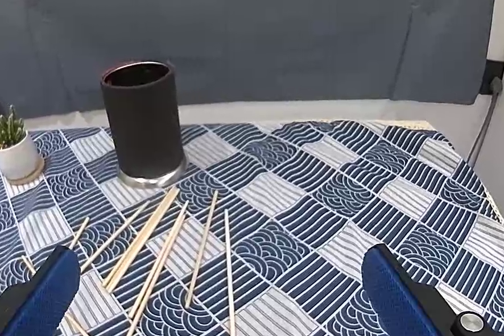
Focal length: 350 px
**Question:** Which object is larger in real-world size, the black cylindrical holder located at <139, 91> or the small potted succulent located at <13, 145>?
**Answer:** the black cylindrical holder

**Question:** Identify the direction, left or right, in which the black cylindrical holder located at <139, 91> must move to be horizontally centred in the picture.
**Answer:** right

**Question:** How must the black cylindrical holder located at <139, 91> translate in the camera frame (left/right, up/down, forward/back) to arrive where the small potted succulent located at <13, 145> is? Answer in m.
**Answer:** left: 0.243 meters / down: 0.068 meters / forward: 0.076 meters

